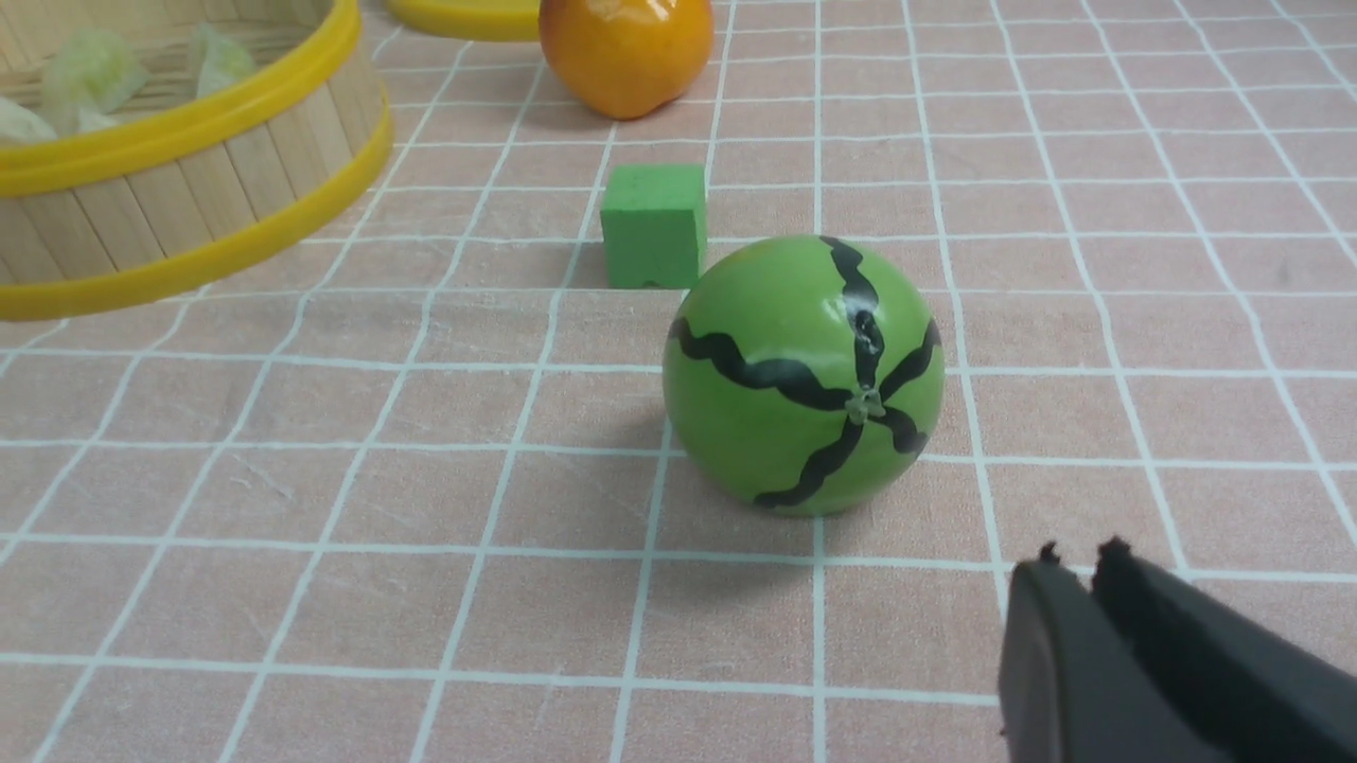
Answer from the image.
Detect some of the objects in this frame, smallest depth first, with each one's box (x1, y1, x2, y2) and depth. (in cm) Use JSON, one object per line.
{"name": "green toy watermelon", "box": [663, 235, 945, 516], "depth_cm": 22.8}
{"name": "green cube", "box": [600, 164, 707, 289], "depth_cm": 33.7}
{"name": "yellow-rimmed wooden basket", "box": [0, 0, 393, 321], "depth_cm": 36.0}
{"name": "pale green toy vegetable", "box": [189, 22, 258, 99], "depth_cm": 42.0}
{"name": "orange toy pumpkin", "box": [539, 0, 713, 120], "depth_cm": 42.4}
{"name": "pale green toy vegetable", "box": [41, 29, 149, 135], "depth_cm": 43.2}

